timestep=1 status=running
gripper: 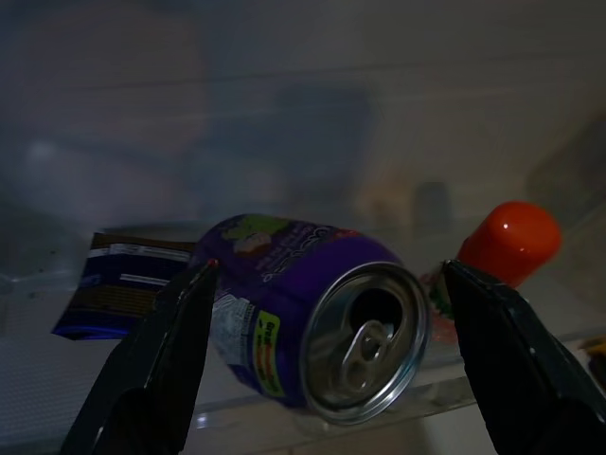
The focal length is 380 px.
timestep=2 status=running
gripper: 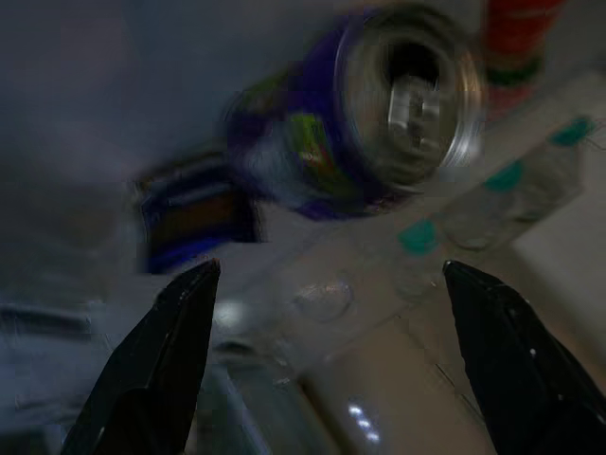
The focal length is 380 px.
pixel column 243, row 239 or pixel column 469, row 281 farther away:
Pixel column 243, row 239.
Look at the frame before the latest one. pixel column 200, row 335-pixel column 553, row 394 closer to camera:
Pixel column 553, row 394.
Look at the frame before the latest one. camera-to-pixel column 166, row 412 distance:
0.070 metres.
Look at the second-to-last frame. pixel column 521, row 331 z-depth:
0.074 metres.
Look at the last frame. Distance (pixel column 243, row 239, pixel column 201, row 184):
0.040 metres.
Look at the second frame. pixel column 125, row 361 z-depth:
0.069 metres.
